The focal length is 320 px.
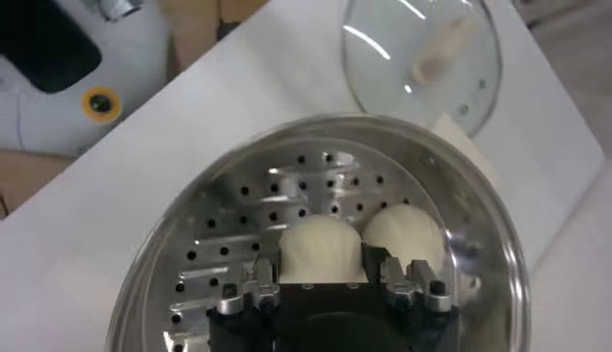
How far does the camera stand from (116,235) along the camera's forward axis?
35.9 centimetres

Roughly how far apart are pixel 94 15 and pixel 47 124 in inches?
12.24

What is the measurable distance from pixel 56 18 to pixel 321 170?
0.889 metres

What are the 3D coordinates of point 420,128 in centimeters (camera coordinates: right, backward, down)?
(7.9, -22.5, -3.6)

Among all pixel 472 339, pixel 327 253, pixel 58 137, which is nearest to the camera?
pixel 327 253

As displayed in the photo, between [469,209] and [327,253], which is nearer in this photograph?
[327,253]

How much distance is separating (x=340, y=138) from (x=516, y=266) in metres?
0.179

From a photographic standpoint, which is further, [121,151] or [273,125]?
[273,125]

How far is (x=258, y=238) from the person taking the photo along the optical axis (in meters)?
0.256

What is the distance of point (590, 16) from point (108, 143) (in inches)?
56.35

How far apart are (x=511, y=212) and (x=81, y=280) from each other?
0.621 metres

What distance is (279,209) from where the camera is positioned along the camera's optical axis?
26.2cm

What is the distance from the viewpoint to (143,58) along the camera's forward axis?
0.875 m

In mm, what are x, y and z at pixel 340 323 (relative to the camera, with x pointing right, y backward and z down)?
(13, -132, 60)

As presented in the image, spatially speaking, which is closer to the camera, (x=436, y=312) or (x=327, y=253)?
(x=436, y=312)

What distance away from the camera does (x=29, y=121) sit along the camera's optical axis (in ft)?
2.575

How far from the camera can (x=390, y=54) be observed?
47.2cm

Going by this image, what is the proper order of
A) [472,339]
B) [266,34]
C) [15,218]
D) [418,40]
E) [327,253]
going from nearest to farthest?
1. [327,253]
2. [472,339]
3. [15,218]
4. [266,34]
5. [418,40]

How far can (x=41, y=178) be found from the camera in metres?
0.915

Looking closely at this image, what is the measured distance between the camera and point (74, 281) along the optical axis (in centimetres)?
34.5

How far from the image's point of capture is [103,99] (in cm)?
82.0

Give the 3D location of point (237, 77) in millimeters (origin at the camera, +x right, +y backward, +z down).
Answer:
(-92, -404, -131)

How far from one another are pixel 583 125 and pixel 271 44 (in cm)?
59.7
